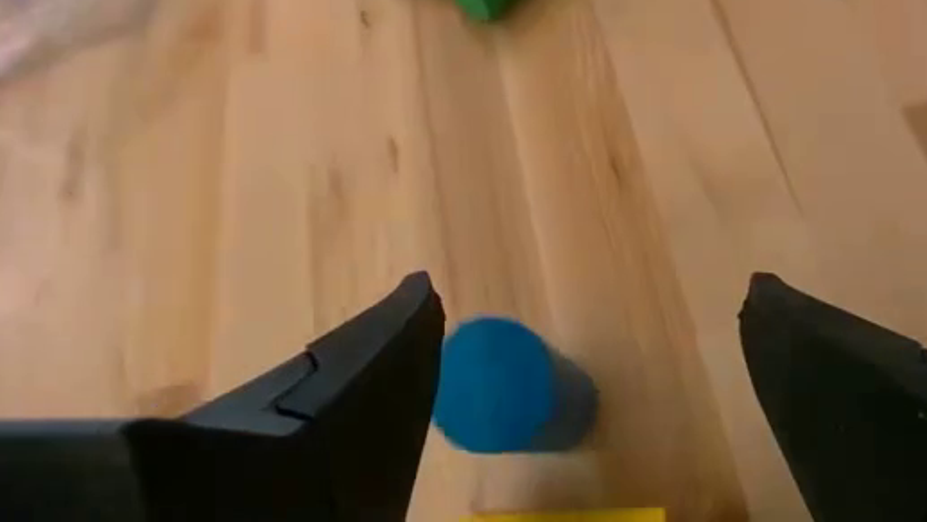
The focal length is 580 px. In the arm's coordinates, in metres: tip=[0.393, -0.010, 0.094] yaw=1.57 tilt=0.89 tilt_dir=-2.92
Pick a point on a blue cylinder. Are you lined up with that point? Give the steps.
Blue cylinder: at (517, 399)
Going straight down, the gripper lands at: (643, 392)
Gap right in the picture ≈ -0.023 m
Gap up in the picture ≈ -0.010 m
Picture right, in the arm's axes = (cos(yaw), sin(yaw)) = (cos(1.57), sin(1.57)) = (0.001, 1.000)
Picture up, in the arm's axes = (-sin(yaw), cos(yaw)) = (-1.000, 0.001)
Move = gap right × picture right + gap up × picture up = -0.023 × (0.001, 1.000) + (-0.010) × (-1.000, 0.001) = (0.010, -0.023) m
Goal = tip + move = (0.393, -0.010) + (0.010, -0.023) = (0.403, -0.033) m
Length of the move = √(0.010² + (-0.023)²) = 0.025 m
Lined up (within 0.02 m)? 0.025 ≥ 0.02, so no
